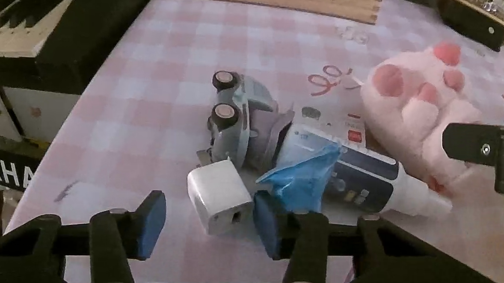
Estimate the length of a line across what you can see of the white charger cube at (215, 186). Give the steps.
Real span ≈ 3.4 cm
Opposite edges: (205, 165), (233, 224)
Span in the image = √((233 − 205)² + (224 − 165)²) = 65 px
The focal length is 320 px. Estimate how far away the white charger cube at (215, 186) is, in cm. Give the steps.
Depth = focal length × real span / span in the image = 320 × 3.4 / 65 = 16.7 cm
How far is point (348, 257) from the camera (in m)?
0.154
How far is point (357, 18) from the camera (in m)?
0.350
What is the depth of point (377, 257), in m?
0.068
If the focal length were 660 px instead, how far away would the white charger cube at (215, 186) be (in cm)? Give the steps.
Depth = focal length × real span / span in the image = 660 × 3.4 / 65 = 34.5 cm
